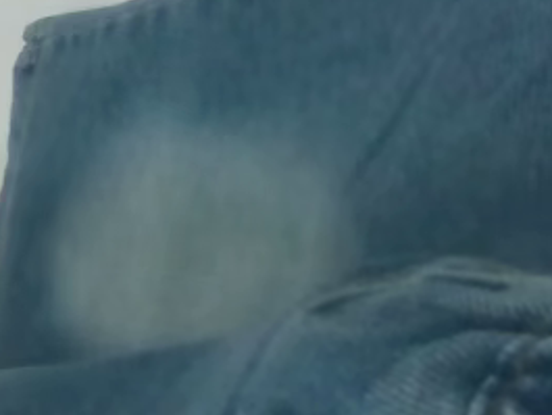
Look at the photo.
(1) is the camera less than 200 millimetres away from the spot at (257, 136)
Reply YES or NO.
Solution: NO
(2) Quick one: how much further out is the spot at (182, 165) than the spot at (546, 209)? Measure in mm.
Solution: 123
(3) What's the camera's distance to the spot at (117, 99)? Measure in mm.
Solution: 509
